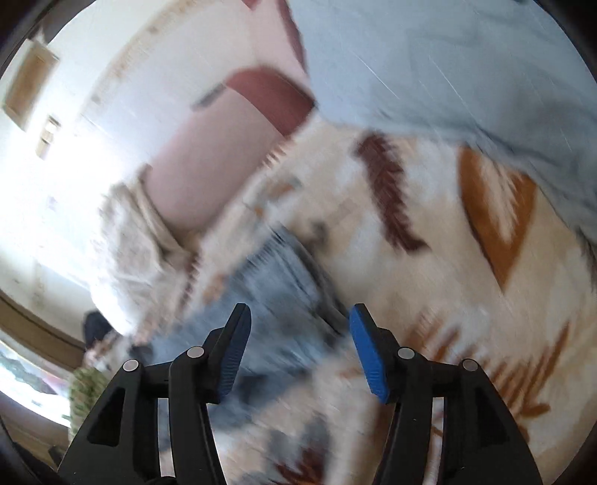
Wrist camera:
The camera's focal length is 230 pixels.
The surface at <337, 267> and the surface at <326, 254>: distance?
0.021m
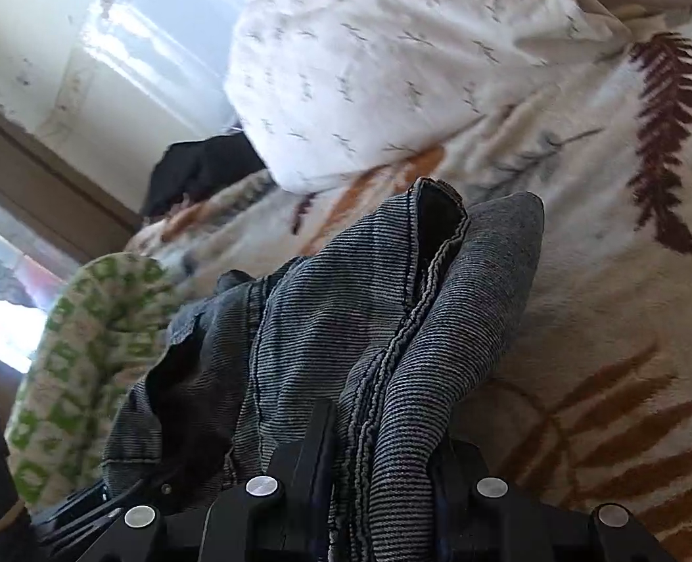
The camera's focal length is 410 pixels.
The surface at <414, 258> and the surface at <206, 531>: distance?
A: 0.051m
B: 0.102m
B
